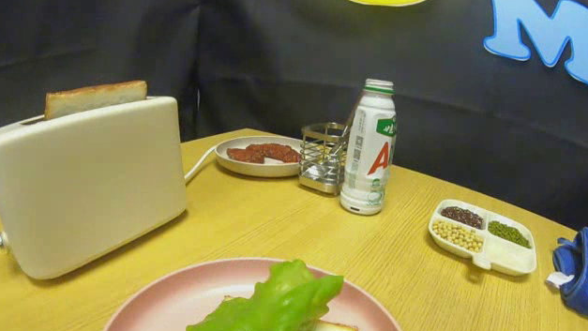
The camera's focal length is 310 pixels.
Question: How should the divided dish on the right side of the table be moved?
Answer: Keep it level so nothing spills.

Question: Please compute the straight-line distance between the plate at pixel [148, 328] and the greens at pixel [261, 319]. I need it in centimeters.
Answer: ~10.8 cm

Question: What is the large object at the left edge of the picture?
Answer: It is a cream-coloured toaster with a slice of bread sticking out of the top.

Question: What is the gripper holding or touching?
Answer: Nothing that can be seen; no gripper is in view.

